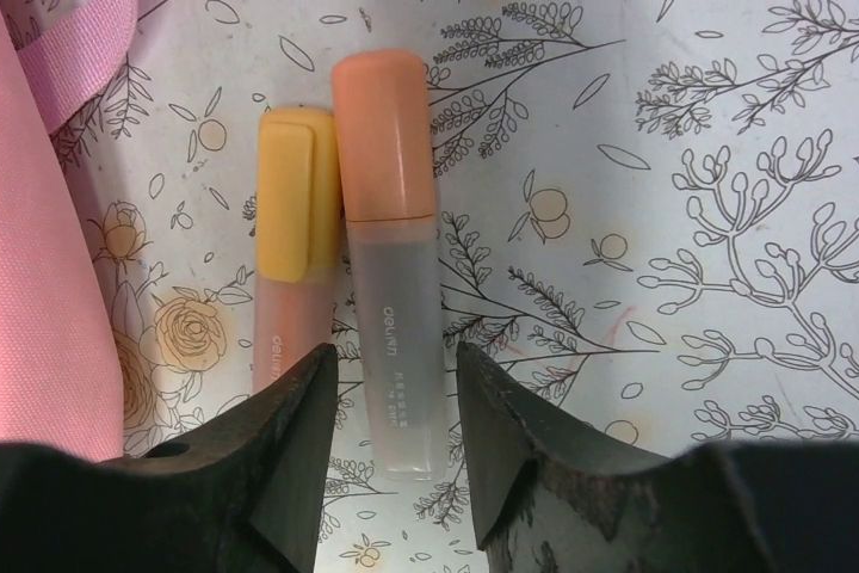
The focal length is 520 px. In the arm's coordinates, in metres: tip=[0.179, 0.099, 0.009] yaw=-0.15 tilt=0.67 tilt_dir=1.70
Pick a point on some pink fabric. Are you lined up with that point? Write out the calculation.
Pink fabric: pixel (1, 351)
Where the gripper would land if lowered straight down: (395, 355)
Offset right in the image ≈ -0.091 m
Offset up in the image ≈ 0.009 m
Image right, in the arm's axes = (cos(yaw), sin(yaw)) = (cos(-0.15), sin(-0.15)) = (0.989, -0.149)
Image up, in the arm's axes = (-sin(yaw), cos(yaw)) = (0.149, 0.989)
Move = offset right × image right + offset up × image up = -0.091 × (0.989, -0.149) + 0.009 × (0.149, 0.989) = (-0.089, 0.022) m
Goal = tip + move = (0.179, 0.099) + (-0.089, 0.022) = (0.090, 0.121) m
Length of the move = √((-0.089)² + 0.022²) = 0.092 m
Lined up (within 0.02 m)? 0.092 ≥ 0.02, so no
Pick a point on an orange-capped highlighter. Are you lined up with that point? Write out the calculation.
Orange-capped highlighter: pixel (297, 170)
Where the gripper would land if lowered straight down: (395, 355)
Offset right in the image ≈ -0.023 m
Offset up in the image ≈ 0.052 m
Image right, in the arm's axes = (cos(yaw), sin(yaw)) = (cos(-0.15), sin(-0.15)) = (0.989, -0.149)
Image up, in the arm's axes = (-sin(yaw), cos(yaw)) = (0.149, 0.989)
Move = offset right × image right + offset up × image up = -0.023 × (0.989, -0.149) + 0.052 × (0.149, 0.989) = (-0.015, 0.055) m
Goal = tip + move = (0.179, 0.099) + (-0.015, 0.055) = (0.164, 0.154) m
Length of the move = √((-0.015)² + 0.055²) = 0.057 m
Lined up (within 0.02 m)? 0.057 ≥ 0.02, so no
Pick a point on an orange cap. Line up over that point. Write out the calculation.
Orange cap: pixel (377, 78)
Where the gripper would land if lowered straight down: (395, 355)
Offset right in the image ≈ -0.002 m
Offset up in the image ≈ 0.074 m
Image right, in the arm's axes = (cos(yaw), sin(yaw)) = (cos(-0.15), sin(-0.15)) = (0.989, -0.149)
Image up, in the arm's axes = (-sin(yaw), cos(yaw)) = (0.149, 0.989)
Move = offset right × image right + offset up × image up = -0.002 × (0.989, -0.149) + 0.074 × (0.149, 0.989) = (0.009, 0.073) m
Goal = tip + move = (0.179, 0.099) + (0.009, 0.073) = (0.188, 0.172) m
Length of the move = √(0.009² + 0.073²) = 0.074 m
Lined up before the move (within 0.02 m)? 0.074 ≥ 0.02, so no
